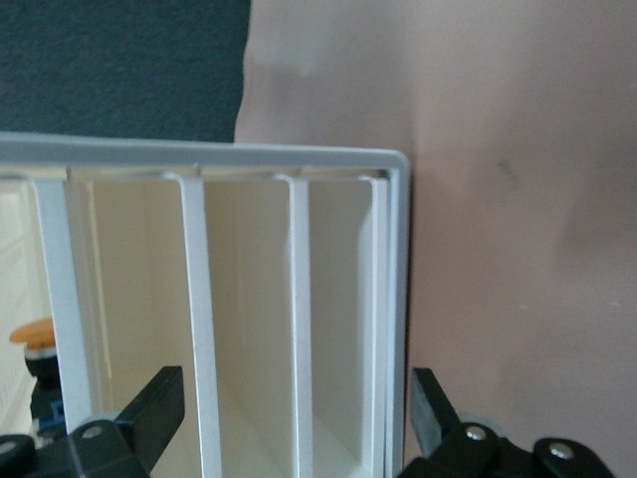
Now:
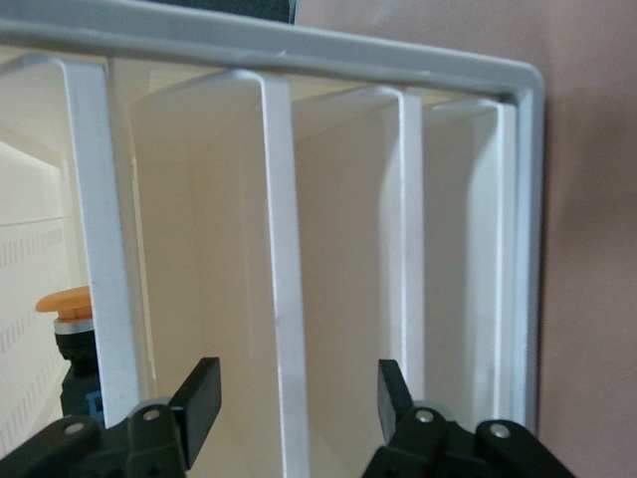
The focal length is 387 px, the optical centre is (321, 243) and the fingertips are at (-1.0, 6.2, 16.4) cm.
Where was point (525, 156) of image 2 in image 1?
[393, 217]
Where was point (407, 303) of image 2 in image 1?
[297, 330]
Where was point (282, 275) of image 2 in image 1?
[198, 317]
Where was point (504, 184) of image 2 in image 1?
[377, 237]
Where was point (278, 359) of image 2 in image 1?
[195, 376]
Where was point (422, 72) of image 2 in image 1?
[306, 165]
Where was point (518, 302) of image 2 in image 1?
[389, 324]
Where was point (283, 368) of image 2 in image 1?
[199, 382]
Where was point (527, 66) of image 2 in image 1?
[394, 152]
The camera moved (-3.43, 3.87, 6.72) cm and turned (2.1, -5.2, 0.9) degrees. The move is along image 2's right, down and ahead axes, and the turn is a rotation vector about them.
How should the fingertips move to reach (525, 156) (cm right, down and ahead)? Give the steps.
Same point in image 1: (393, 217)
Lens distortion: small
Corrected for the turn = (393, 217) rotated by (-2.1, 5.2, -0.9) degrees = (430, 229)
Parallax in x = 430 − 525 = -95 px
Pixels from centre = 430 − 321 = 109 px
Depth = (focal length × move right − pixels from centre × move ahead) / parallax = (387 × (-3.43) − 109 × 6.72) / (-95) = (-1327.41 − 732.48) / (-95) = -2059.89 / (-95) = 21.7 cm
Right of the camera = (x − centre x) × depth / focal length = (525 − 321) × 21.7 / 387 = 11.4 cm
Down from the camera = (y − centre y) × depth / focal length = (156 − 243) × 21.7 / 387 = -4.9 cm
From the fingertips = (right, down, depth) − fingertips = (11.4, -4.9, 21.7) − (-1.0, 6.2, 16.4) = (12.4, -11.1, 5.3) cm
Between the fingers? no
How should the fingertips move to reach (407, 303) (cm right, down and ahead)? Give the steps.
Same point in image 1: (297, 330)
Lens distortion: small
Corrected for the turn = (297, 330) rotated by (-2.1, 5.2, -0.9) degrees = (334, 345)
Parallax in x = 334 − 407 = -73 px
Pixels from centre = 334 − 321 = 13 px
Depth = (focal length × move right − pixels from centre × move ahead) / parallax = (387 × (-3.43) − 13 × 6.72) / (-73) = (-1327.41 − 87.36) / (-73) = -1414.77 / (-73) = 19.4 cm
Right of the camera = (x − centre x) × depth / focal length = (407 − 321) × 19.4 / 387 = 4.3 cm
Down from the camera = (y − centre y) × depth / focal length = (303 − 243) × 19.4 / 387 = 3.0 cm
From the fingertips = (right, down, depth) − fingertips = (4.3, 3.0, 19.4) − (-1.0, 6.2, 16.4) = (5.3, -3.2, 3.0) cm
Between the fingers? no
